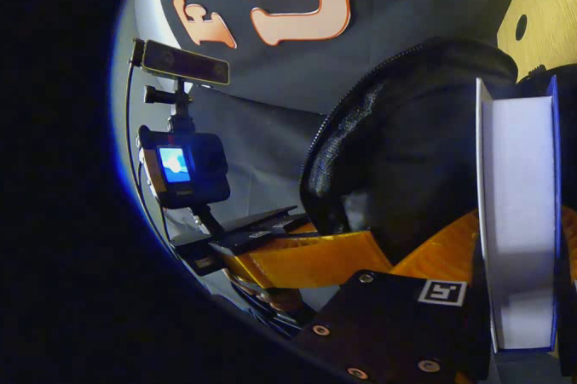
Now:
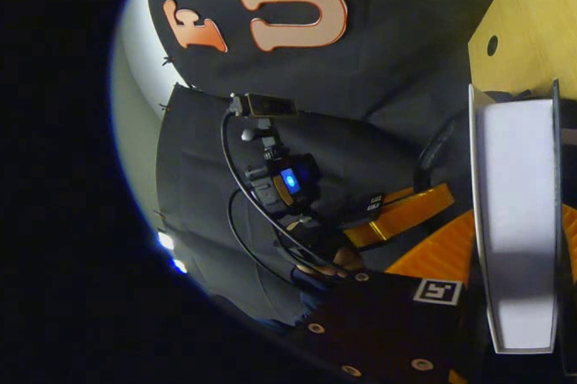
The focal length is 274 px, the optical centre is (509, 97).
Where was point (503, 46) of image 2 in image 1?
[532, 26]
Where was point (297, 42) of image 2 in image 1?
[301, 34]
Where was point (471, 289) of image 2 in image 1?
on the gripper
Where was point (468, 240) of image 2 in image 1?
on the gripper
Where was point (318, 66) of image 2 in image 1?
[326, 63]
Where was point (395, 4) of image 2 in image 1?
out of view
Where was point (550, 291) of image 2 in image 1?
on the gripper
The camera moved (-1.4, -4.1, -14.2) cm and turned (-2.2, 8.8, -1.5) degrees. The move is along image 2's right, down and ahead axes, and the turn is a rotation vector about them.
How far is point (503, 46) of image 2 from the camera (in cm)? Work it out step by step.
Same point in image 1: (532, 26)
Lens distortion: too large to triangulate
Estimated depth ≈ 61.4 cm
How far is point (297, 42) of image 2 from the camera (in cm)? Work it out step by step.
Same point in image 1: (301, 34)
Lens distortion: too large to triangulate
Estimated depth ≈ 58.1 cm
